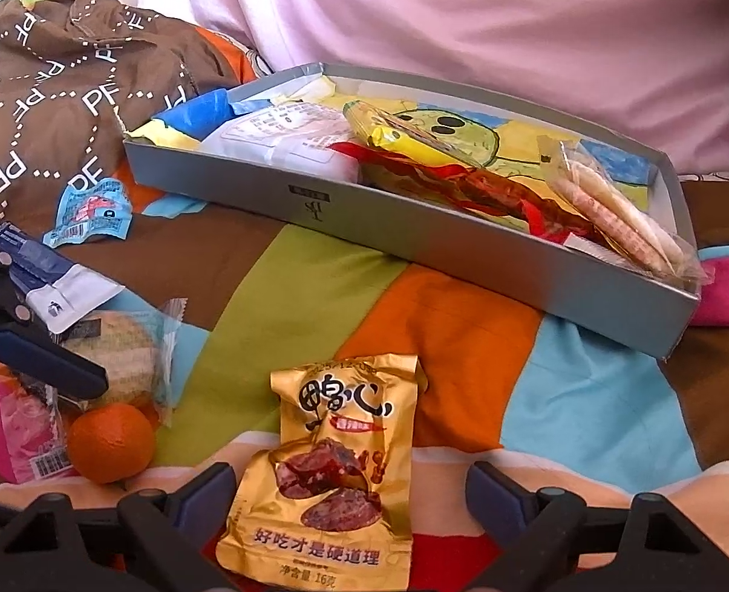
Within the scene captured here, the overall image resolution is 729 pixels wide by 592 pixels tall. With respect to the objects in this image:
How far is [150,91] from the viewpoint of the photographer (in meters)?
0.316

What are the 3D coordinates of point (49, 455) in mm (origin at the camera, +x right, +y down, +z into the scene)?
(-139, 65, 153)

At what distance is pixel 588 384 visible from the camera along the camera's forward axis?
169 mm

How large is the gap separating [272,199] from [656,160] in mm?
320

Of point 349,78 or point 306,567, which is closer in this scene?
point 306,567

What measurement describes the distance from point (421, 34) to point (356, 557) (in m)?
0.441

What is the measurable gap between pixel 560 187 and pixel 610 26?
0.308m

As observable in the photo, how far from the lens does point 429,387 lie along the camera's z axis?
174 mm

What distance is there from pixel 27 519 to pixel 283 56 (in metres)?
0.499

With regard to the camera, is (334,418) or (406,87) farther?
(406,87)

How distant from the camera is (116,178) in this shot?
315 millimetres

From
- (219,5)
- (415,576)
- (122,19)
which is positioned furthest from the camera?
(219,5)

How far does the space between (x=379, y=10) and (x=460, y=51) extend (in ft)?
0.321

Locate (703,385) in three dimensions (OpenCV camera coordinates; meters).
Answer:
(0.144, 0.031, 0.148)

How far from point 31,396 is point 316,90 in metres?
0.379

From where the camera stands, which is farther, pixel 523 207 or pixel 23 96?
pixel 23 96

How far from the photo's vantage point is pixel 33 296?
18.4 centimetres

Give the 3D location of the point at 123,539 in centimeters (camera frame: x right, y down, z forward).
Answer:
(-4.9, 4.8, 7.2)

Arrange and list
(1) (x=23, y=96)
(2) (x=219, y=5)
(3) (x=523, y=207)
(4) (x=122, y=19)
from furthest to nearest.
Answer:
(2) (x=219, y=5) → (4) (x=122, y=19) → (1) (x=23, y=96) → (3) (x=523, y=207)

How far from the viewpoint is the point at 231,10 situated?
44.4 cm

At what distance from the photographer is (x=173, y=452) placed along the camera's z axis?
0.167m

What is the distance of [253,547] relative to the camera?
117mm

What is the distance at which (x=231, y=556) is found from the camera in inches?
4.46
